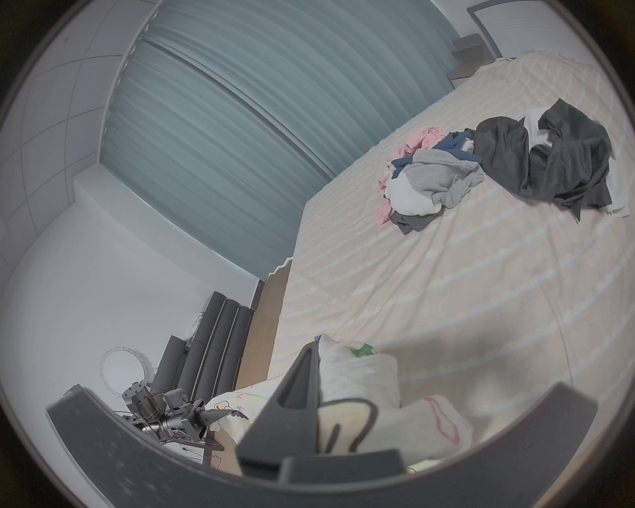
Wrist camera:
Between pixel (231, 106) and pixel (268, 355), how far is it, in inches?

The distance is about 80.3 in.

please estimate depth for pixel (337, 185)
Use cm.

Maybe 103.9 cm.

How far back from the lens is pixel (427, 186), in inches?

Its depth is about 13.5 in.

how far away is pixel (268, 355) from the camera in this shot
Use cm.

Pixel (268, 355) sits about 129.5 cm away.

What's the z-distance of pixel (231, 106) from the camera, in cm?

97.8 cm or so.

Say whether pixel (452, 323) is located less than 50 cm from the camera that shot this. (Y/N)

Y

